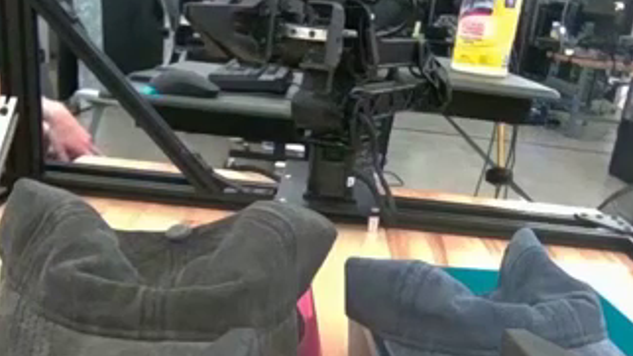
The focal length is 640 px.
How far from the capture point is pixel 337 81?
0.713 metres

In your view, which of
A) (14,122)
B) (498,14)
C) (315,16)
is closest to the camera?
(315,16)

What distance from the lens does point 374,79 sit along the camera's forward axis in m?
0.741

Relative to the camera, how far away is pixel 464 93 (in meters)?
1.101

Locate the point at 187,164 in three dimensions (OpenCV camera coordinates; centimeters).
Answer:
(-15.5, -1.5, 77.9)

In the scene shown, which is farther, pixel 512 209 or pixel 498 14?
pixel 498 14

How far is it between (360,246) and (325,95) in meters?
0.171

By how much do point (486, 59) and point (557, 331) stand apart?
36.70 inches

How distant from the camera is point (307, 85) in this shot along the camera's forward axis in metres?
0.720

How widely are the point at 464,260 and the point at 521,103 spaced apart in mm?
517

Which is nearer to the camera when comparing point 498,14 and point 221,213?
point 221,213

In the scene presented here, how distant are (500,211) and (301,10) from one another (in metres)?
0.383

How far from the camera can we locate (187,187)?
79.1 centimetres

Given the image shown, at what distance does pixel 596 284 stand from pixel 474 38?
63.3 cm

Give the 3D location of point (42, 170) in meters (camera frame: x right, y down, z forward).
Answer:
(-0.331, -0.008, 0.776)

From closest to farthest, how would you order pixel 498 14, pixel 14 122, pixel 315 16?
1. pixel 315 16
2. pixel 14 122
3. pixel 498 14

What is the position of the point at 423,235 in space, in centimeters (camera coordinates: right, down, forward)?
(12.7, 6.8, 74.7)

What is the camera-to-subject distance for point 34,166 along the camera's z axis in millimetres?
767

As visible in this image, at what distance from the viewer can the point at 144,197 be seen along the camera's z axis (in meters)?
0.769

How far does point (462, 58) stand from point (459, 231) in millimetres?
526

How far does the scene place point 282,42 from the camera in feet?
1.893

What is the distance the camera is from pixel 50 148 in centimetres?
83.6

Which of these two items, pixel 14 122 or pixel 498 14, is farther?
pixel 498 14
